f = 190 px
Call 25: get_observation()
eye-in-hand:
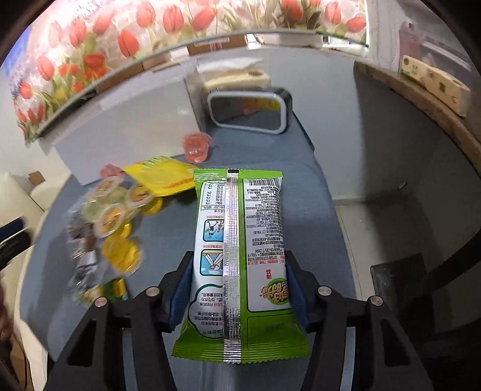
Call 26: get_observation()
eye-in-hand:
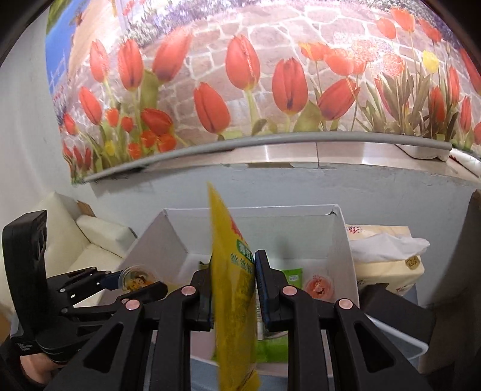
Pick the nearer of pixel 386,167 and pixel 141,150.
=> The nearer one is pixel 386,167.
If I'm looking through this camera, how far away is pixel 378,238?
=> It's roughly 168 mm from the lens.
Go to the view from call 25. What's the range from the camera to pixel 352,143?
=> Maybe 582 mm.
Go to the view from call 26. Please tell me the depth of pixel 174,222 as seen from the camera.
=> Estimated at 322 mm.
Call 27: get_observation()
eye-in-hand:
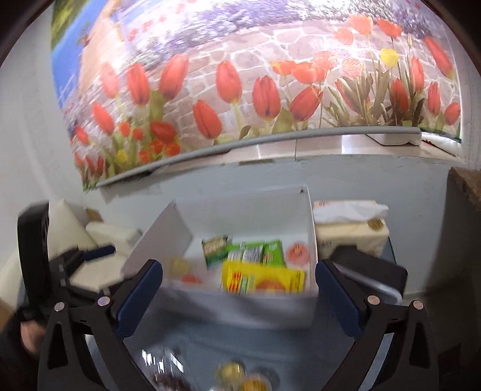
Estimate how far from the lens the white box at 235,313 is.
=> 212 mm or so.
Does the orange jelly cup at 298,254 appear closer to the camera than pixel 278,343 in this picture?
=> no
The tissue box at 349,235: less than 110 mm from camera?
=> no
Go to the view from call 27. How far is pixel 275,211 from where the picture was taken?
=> Maybe 348 mm.
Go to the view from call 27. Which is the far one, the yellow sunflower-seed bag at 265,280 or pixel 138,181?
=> Pixel 138,181 is deeper.
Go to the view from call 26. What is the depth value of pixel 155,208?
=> Pixel 155,208 sits about 571 mm away.
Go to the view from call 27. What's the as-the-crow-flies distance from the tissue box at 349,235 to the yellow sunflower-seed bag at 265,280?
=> Somewhere around 146 mm.
